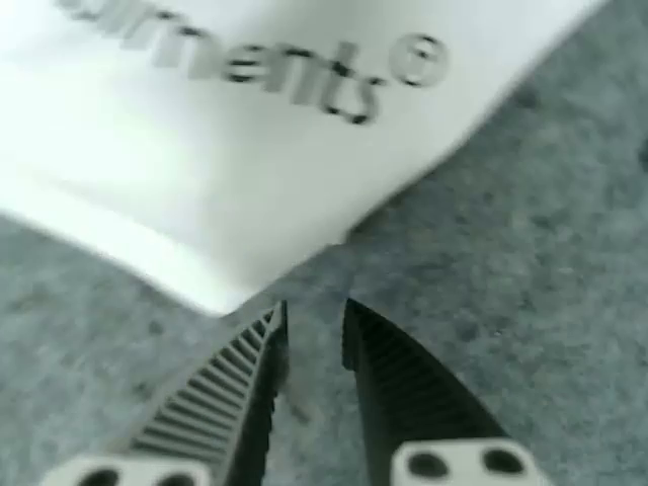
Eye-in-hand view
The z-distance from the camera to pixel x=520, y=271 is 15.2 cm.
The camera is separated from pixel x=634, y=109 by 14.0 cm.
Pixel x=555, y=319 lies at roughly 15.6 cm from the camera.
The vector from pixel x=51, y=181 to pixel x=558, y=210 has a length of 16.2 cm.
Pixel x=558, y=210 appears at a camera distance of 14.7 cm.
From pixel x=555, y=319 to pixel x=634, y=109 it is 7.0 cm.
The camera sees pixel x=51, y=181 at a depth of 14.6 cm.
